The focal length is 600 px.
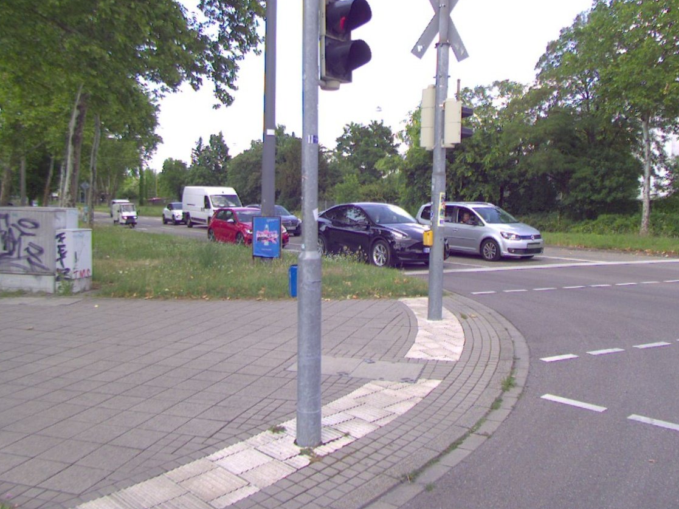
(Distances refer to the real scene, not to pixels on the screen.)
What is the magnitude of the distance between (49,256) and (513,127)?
96.0 feet

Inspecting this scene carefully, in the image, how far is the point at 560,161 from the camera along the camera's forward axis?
33798 millimetres

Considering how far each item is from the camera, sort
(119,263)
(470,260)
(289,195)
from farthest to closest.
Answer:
(289,195) → (470,260) → (119,263)

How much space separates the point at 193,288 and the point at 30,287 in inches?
113

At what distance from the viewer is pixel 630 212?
36.5 m

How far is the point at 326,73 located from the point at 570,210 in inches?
1462

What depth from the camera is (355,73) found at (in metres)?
4.14

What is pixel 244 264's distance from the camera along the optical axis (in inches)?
519

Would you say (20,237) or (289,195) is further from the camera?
(289,195)

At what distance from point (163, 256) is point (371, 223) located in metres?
5.42

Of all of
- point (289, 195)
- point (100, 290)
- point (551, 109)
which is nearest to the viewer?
point (100, 290)

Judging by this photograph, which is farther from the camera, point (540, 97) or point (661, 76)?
point (540, 97)

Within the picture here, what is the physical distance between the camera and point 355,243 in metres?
16.1

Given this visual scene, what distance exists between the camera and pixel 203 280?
10637mm

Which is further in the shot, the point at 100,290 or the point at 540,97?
the point at 540,97

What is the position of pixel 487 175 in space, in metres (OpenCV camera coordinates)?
(9.98, -5.15, 40.22)

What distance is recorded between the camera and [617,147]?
39.1 m

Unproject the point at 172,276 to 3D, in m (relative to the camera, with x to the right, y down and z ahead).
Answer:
(-3.08, 0.39, 11.26)

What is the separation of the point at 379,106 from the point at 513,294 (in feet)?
110

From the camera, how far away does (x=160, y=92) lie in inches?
1204

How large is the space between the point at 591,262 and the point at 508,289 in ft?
20.3

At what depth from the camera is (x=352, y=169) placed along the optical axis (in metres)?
75.4

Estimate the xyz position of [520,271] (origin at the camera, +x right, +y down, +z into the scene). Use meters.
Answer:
(4.23, 0.37, 14.10)
